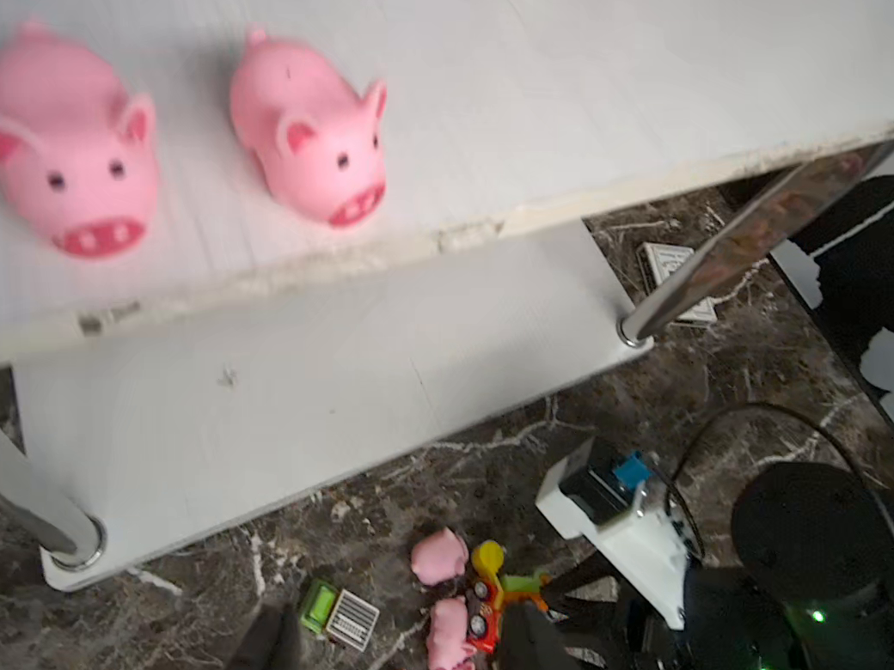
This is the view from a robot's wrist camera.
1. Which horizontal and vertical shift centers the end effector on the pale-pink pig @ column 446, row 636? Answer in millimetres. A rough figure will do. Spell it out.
thirty-two millimetres to the right, two hundred ninety-one millimetres down
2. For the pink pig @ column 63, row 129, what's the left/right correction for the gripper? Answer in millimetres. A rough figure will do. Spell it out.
sixty-six millimetres to the left
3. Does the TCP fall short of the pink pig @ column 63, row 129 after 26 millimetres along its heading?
yes
